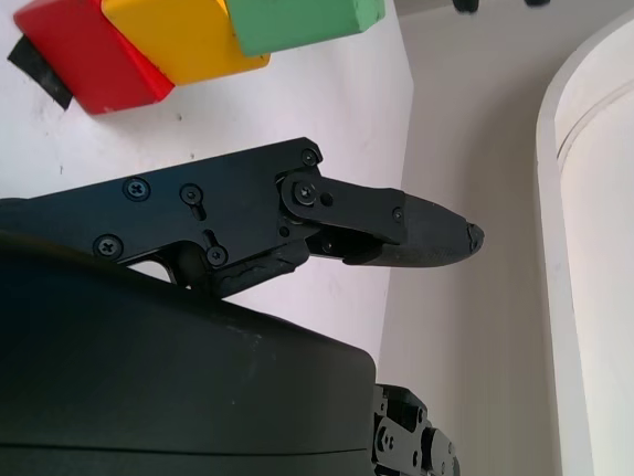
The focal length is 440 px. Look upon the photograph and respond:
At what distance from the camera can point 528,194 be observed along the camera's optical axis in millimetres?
965

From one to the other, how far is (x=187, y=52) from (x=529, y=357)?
2.604 feet

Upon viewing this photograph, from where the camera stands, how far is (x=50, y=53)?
0.197 m

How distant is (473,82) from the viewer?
1172 mm

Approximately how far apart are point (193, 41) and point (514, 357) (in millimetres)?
789

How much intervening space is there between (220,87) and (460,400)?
0.680 m

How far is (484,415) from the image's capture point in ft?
2.429

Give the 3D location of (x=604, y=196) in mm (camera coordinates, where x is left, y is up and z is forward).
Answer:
(-627, 92, 912)

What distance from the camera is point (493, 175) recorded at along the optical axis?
1017 mm

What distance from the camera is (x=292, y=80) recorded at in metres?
0.444

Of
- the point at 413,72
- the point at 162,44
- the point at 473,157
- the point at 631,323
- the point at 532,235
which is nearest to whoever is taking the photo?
the point at 162,44

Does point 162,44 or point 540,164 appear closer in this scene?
point 162,44

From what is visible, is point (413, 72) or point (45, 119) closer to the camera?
point (45, 119)

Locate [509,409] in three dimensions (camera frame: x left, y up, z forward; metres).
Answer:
(-0.338, -0.300, 0.736)

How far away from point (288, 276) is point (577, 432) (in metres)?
0.467

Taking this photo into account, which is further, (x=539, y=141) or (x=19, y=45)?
(x=539, y=141)

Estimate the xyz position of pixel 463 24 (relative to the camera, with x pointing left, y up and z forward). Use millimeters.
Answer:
(-435, 634, 1274)

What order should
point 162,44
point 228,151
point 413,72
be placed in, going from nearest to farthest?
point 162,44 < point 228,151 < point 413,72

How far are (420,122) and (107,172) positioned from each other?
1.050 m

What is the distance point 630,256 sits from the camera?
0.826 metres

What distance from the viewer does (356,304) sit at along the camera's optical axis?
63.7 centimetres

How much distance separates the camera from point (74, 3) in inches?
6.81

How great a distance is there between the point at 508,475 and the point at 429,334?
0.272 metres
